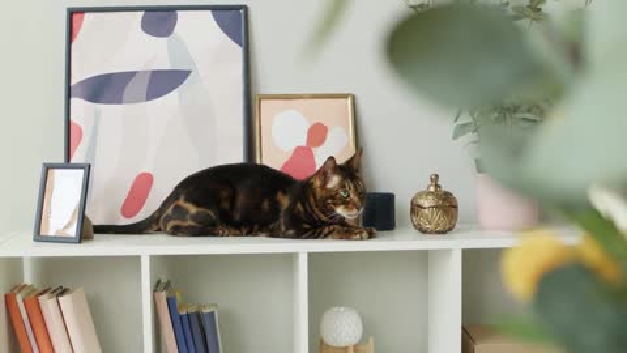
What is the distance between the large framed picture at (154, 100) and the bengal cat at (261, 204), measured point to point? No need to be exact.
39 centimeters

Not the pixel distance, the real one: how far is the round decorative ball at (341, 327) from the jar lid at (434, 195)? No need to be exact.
37 centimeters

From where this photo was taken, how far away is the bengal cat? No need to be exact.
250 centimeters

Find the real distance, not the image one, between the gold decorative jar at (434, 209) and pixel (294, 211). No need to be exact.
32 centimeters

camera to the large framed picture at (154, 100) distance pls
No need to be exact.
264 centimeters

